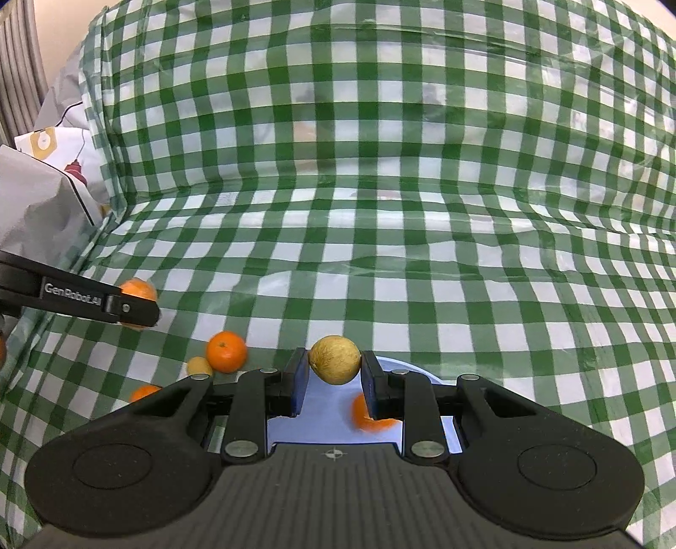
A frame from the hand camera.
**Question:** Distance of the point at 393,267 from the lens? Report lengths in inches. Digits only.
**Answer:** 13.5

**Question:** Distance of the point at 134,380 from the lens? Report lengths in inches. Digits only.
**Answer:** 10.2

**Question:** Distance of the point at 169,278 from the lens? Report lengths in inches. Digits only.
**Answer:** 13.6

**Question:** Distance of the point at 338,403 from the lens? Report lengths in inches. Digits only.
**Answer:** 9.4

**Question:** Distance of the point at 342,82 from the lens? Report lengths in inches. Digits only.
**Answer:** 14.4

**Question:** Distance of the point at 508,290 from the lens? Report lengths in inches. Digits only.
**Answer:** 12.1

